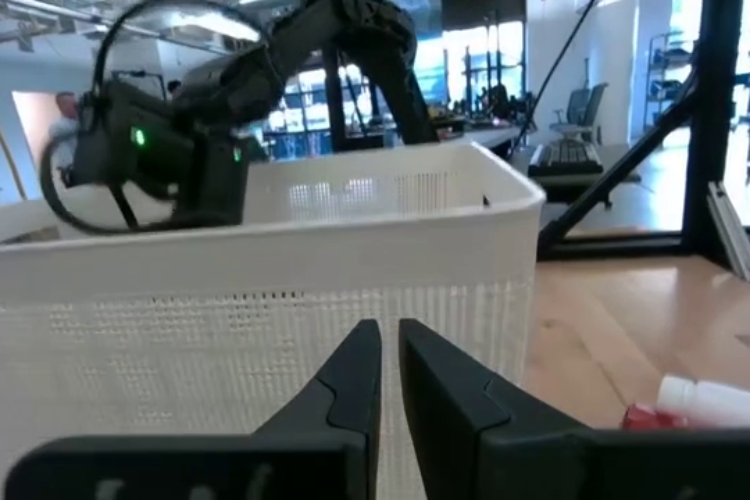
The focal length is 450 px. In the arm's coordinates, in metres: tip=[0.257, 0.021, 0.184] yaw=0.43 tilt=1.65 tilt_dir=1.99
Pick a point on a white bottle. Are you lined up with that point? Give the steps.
White bottle: at (710, 403)
Where the gripper would land, going straight down: below the picture
Error right in the picture: about 0.230 m
Error up in the picture: about 0.170 m
Picture right, in the arm's axes = (cos(yaw), sin(yaw)) = (cos(0.43), sin(0.43)) = (0.909, 0.417)
Picture up, in the arm's axes = (-sin(yaw), cos(yaw)) = (-0.417, 0.909)
Move = error right * picture right + error up * picture up = 0.230 * (0.909, 0.417) + 0.170 * (-0.417, 0.909) = (0.138, 0.250) m
Target = tip + move = (0.257, 0.021) + (0.138, 0.250) = (0.395, 0.271) m
Distance to move = sqrt(0.138^2 + 0.250^2) = 0.286 m
Lined up (within 0.02 m)? 0.286 >= 0.02, so no
